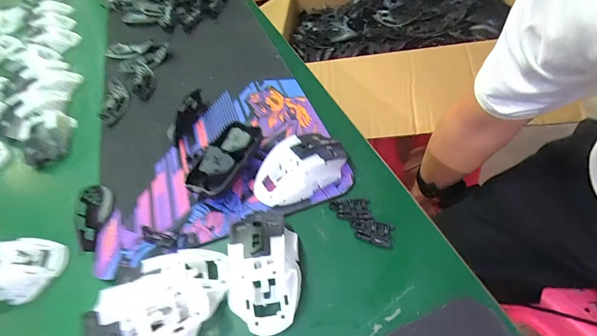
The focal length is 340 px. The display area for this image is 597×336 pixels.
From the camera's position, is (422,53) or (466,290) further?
(422,53)

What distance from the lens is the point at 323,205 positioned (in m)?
0.37

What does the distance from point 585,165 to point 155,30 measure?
0.77 meters

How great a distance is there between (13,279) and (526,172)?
63.8 cm

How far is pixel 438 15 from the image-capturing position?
73.6 centimetres

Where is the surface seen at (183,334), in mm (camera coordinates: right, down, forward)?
(-93, 134, 271)

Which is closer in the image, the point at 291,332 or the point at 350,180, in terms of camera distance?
the point at 291,332

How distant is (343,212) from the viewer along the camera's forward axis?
36.1 centimetres

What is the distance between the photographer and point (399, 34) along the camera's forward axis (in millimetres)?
722

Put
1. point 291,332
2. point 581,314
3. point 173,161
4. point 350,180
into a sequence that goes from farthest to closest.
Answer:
point 581,314, point 173,161, point 350,180, point 291,332

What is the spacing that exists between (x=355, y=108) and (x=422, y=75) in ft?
0.43

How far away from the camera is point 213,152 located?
40.2 centimetres

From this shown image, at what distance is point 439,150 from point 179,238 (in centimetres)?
35.8

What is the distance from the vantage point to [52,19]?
0.77m

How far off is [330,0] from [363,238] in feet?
2.74

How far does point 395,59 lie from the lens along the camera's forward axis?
2.047 ft

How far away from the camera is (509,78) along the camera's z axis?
30.1cm

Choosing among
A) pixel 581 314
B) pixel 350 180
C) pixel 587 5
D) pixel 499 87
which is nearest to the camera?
pixel 587 5

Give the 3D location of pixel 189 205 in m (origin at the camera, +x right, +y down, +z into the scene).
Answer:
(-0.123, 0.043, 0.382)

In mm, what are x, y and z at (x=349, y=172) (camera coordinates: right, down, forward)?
(59, 5, 393)

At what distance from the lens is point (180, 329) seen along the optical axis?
0.887 feet

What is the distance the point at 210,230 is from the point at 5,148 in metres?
0.40
